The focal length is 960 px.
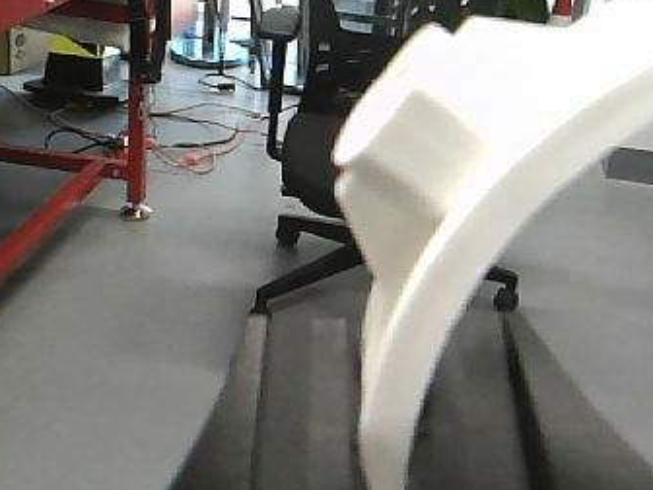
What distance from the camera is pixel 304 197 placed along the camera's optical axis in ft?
6.200

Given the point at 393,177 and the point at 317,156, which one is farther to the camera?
the point at 317,156

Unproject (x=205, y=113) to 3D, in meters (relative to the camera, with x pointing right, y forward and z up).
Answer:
(-0.401, 3.217, 0.431)

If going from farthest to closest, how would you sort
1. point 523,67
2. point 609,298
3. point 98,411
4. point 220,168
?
1. point 220,168
2. point 609,298
3. point 98,411
4. point 523,67

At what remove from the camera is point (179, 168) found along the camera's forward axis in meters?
2.830

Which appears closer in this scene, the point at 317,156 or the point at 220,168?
the point at 317,156

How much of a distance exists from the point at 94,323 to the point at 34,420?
318 mm

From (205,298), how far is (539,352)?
2.143 metres

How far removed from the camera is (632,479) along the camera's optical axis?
0.261 ft

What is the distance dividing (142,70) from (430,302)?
7.477 feet

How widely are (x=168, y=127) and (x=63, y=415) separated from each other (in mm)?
1413

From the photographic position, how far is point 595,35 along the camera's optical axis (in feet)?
0.273

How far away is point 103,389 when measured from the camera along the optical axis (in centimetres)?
192.0

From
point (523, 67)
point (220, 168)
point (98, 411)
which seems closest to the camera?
point (523, 67)

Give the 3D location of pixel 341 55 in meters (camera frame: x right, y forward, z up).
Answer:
(0.031, 2.187, 0.429)

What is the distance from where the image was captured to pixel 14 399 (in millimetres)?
1880

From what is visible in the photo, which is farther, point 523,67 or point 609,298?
point 609,298

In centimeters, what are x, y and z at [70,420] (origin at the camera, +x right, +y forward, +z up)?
(-45.2, 183.5, -30.7)

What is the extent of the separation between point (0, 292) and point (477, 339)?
2.213 meters

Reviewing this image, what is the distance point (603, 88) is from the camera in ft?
0.250

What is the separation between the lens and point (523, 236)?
261.3 centimetres

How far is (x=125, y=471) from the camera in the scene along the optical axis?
1733 millimetres

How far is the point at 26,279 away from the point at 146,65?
54.7 centimetres
